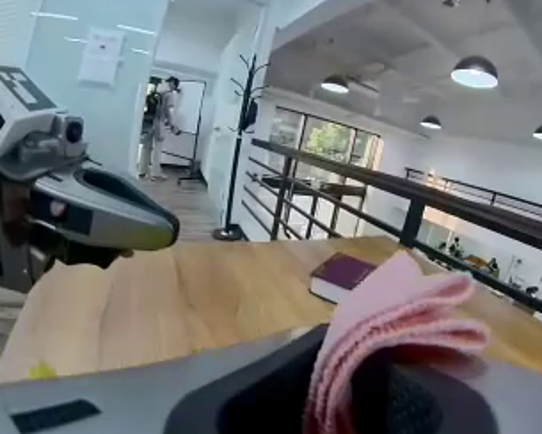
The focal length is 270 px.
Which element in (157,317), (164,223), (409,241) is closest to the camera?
(164,223)

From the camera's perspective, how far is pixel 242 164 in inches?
98.69

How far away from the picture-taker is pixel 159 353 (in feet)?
1.183

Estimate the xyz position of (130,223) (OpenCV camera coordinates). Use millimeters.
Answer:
(-97, 5, 186)

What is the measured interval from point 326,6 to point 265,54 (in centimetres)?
84.9

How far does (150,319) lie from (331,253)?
490 millimetres

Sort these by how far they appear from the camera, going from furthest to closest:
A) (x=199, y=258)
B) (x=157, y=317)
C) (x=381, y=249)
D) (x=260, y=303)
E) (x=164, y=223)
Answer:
(x=381, y=249) → (x=199, y=258) → (x=260, y=303) → (x=157, y=317) → (x=164, y=223)

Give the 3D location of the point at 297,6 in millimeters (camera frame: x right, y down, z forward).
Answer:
(137, -1805, 1951)

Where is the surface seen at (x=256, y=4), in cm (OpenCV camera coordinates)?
(-23.5, -197.2, 216.1)

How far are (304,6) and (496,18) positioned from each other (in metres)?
2.809

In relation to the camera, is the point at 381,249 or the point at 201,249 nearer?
the point at 201,249

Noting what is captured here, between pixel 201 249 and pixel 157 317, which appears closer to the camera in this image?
pixel 157 317

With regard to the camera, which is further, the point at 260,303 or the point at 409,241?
the point at 409,241

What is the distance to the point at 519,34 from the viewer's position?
86.55 inches

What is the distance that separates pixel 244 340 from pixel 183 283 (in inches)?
7.40

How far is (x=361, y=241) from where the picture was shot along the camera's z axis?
86.8 centimetres

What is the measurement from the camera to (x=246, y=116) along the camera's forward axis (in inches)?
89.75

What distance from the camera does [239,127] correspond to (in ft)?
7.610

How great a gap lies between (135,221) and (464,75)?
2.949 meters

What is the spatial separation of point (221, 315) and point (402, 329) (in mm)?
429

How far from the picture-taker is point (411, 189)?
0.957 m

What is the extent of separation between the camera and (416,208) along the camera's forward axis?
95.1cm

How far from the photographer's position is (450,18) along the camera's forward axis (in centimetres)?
261.5
